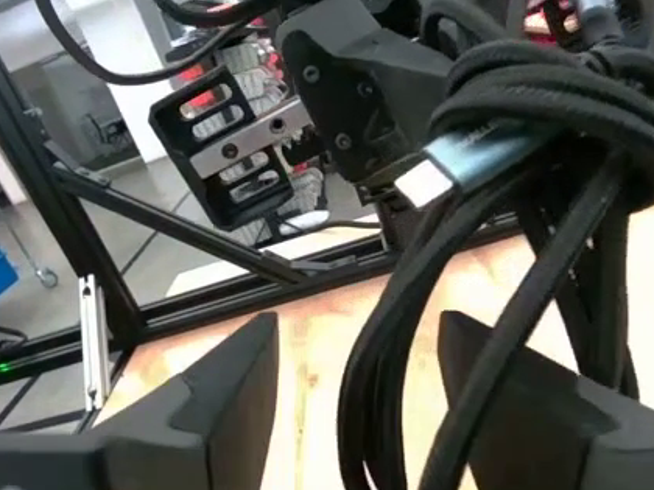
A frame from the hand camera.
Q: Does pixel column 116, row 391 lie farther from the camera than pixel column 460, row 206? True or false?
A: true
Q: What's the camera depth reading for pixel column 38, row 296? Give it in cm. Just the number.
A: 339.4
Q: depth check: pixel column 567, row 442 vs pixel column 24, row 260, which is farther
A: pixel column 24, row 260
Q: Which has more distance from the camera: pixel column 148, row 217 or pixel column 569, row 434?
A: pixel column 148, row 217
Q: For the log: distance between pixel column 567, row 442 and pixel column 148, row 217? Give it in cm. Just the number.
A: 51.6
